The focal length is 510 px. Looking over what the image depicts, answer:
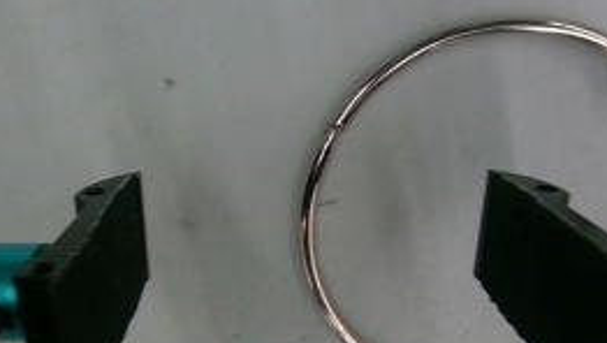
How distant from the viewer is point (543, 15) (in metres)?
0.111

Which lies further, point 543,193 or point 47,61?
point 47,61

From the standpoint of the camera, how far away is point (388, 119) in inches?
4.46

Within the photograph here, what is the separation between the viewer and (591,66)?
0.113m

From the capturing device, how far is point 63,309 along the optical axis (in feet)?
0.194

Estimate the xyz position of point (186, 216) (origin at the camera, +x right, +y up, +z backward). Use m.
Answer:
(-0.027, -0.011, -0.115)

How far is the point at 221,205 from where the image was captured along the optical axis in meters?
0.115

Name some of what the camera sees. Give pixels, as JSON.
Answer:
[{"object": "metal key ring", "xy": [510, 22]}]

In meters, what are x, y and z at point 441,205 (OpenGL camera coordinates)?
(0.031, -0.008, -0.118)

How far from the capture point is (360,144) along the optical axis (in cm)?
11.4

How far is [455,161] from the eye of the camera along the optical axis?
11.6cm

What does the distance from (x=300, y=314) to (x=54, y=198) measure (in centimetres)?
6.4

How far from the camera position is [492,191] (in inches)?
3.52

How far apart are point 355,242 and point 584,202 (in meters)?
0.052

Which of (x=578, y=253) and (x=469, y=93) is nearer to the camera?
(x=578, y=253)

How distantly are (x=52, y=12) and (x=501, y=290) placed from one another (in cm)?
10.5

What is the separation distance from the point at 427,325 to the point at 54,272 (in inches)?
3.60
